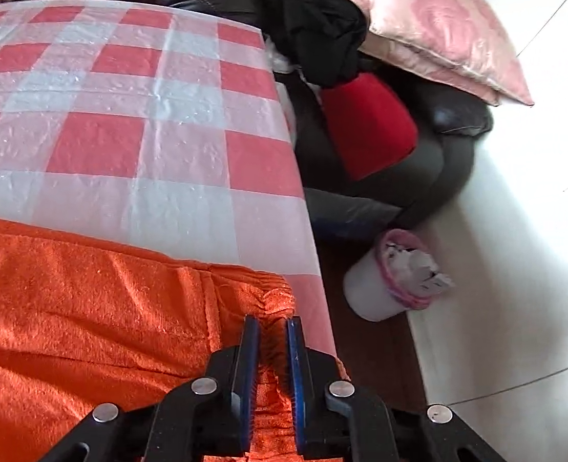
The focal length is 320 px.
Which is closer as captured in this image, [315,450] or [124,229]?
[315,450]

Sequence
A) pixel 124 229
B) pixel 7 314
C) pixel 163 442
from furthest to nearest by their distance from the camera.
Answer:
pixel 124 229 → pixel 7 314 → pixel 163 442

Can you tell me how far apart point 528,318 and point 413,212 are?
454 millimetres

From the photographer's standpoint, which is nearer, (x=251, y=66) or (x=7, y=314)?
(x=7, y=314)

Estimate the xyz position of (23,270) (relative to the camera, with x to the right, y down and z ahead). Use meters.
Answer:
(-0.109, 0.015, 0.099)

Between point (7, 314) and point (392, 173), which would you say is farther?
point (392, 173)

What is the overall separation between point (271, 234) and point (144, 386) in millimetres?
109

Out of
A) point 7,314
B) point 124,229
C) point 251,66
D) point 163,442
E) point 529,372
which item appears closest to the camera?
point 163,442

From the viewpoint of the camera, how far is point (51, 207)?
0.433 feet

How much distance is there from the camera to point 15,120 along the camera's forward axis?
0.143m

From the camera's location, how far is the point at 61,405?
8.4 cm

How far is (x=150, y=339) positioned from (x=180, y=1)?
557mm

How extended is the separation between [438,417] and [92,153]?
0.203m

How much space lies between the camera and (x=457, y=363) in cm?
79.9

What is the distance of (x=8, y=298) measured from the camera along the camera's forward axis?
9.1cm

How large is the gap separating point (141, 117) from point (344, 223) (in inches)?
28.85

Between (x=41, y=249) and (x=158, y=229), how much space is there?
6.2 centimetres

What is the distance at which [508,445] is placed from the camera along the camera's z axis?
1.840 feet

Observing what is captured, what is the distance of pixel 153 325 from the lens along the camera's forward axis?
115 millimetres

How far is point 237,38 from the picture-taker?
1.036 ft

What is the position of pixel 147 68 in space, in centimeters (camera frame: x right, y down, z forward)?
(-11.0, -13.6, 22.1)

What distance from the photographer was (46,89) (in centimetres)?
16.7

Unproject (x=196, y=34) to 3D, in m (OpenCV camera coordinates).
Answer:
(-0.092, -0.215, 0.286)
